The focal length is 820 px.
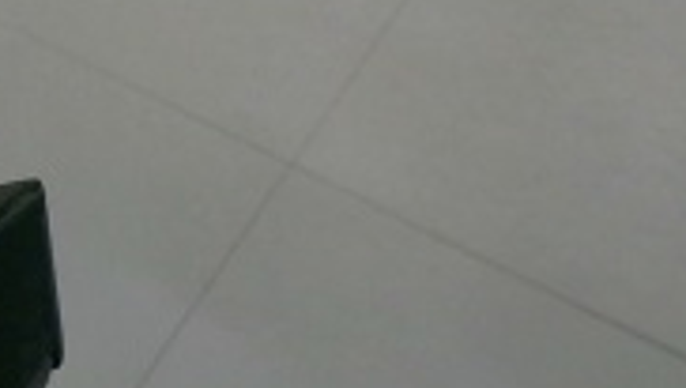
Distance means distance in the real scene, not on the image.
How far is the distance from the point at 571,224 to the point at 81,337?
0.115 m

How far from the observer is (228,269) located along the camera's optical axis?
194mm

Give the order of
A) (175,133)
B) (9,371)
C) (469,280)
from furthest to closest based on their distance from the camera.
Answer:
(175,133)
(469,280)
(9,371)

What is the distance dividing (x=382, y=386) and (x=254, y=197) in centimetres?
5.6

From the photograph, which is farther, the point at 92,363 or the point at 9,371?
the point at 92,363

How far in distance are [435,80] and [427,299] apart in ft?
0.190

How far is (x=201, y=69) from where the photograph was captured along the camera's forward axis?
222mm

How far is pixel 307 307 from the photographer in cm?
18.6

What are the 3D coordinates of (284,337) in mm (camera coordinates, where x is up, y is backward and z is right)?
(-32, -184, -13)

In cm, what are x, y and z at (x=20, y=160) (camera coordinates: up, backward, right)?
(0.9, -21.9, -8.5)

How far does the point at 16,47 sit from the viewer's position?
23.8 centimetres

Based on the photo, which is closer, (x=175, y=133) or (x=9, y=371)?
(x=9, y=371)

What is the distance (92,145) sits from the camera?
218mm

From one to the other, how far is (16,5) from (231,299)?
0.120 metres

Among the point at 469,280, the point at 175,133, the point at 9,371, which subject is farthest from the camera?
the point at 175,133

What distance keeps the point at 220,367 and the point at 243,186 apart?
45mm

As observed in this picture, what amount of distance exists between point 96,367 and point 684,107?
0.149 metres

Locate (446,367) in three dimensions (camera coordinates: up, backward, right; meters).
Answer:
(-0.037, -0.175, 0.022)

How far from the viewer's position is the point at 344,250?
0.191 metres

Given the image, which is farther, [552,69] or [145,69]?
[145,69]

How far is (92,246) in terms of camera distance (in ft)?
0.669

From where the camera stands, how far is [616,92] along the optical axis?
196 millimetres

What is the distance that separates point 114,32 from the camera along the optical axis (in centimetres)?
23.4
